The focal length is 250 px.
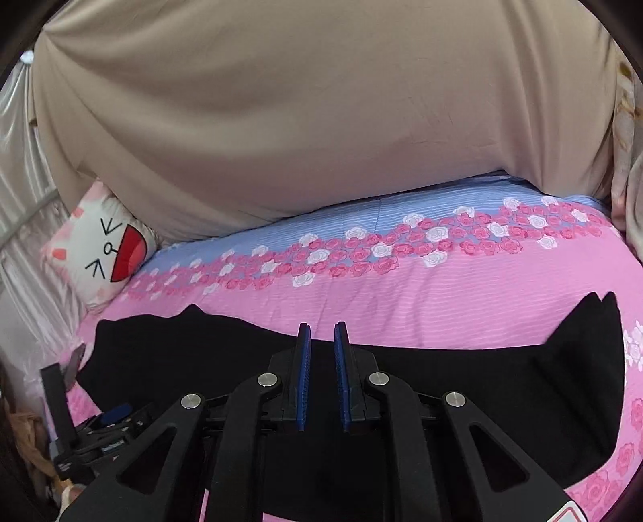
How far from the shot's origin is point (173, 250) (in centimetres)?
67.5

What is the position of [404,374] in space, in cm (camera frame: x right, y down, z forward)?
(7.3, 9.5, 20.2)

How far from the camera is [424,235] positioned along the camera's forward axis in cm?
36.0

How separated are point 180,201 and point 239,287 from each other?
11.80 inches

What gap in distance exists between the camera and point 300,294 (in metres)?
0.347

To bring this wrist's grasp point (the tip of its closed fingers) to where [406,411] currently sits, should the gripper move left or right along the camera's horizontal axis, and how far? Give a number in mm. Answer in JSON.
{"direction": "right", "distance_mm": 23}

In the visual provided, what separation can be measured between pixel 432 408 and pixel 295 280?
321mm

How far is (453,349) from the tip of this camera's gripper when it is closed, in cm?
15.1

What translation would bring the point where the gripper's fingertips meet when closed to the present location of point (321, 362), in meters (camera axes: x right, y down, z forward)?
(-0.003, 0.055, 0.102)

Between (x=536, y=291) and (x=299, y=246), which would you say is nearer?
(x=536, y=291)

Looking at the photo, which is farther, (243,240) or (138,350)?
(243,240)

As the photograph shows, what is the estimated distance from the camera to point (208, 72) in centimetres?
25.9

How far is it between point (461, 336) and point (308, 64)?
0.380 meters

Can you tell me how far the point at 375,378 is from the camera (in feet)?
0.254

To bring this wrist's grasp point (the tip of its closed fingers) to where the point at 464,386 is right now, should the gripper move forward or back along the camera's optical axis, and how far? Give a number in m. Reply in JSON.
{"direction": "forward", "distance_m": 0.039}

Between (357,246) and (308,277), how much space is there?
0.096 m

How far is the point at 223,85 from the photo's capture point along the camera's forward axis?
27.7cm

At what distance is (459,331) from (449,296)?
0.167 ft

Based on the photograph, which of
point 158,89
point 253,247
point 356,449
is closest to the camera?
point 356,449

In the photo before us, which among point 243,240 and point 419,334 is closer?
point 419,334

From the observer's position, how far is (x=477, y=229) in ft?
1.065

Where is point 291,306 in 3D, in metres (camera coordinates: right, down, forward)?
(-0.043, 0.050, 0.334)

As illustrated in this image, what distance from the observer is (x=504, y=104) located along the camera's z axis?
0.241 m

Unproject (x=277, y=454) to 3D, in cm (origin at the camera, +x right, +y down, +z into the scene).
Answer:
(-4.1, 16.2, 17.0)

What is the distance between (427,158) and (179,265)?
2.034ft

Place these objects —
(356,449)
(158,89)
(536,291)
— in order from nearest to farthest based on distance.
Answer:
1. (356,449)
2. (536,291)
3. (158,89)

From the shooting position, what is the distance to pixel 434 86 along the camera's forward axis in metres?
0.249
